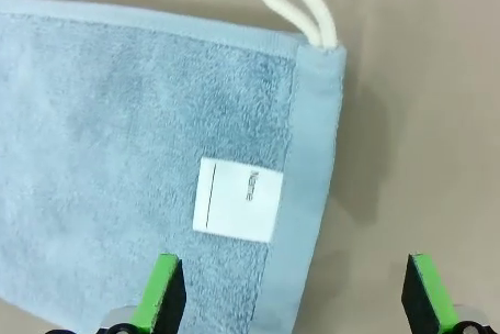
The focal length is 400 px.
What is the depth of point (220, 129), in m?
0.16
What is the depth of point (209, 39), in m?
0.15
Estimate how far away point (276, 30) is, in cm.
14.8
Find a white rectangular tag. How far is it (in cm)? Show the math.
Location: (239, 200)
Edges: (196, 193), (277, 207)
Size in pixels = sqrt((277 - 196)^2 + (207 - 193)^2) = 82 px
Actual size ≈ 3.5 cm
Distance = focal length * actual size / size in pixels = 400 * 3.5 / 82 = 17.1 cm
